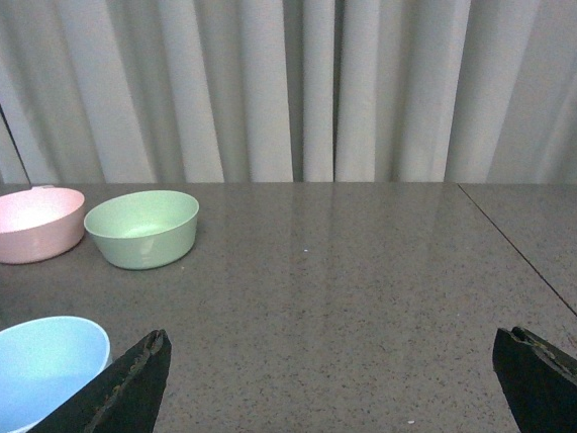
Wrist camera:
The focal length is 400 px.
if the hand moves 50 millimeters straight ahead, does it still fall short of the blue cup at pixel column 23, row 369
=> yes
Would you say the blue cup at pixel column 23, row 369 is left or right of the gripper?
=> The blue cup at pixel column 23, row 369? left.
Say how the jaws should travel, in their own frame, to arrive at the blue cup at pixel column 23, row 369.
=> Go 162 millimeters left, 107 millimeters down and 88 millimeters forward.
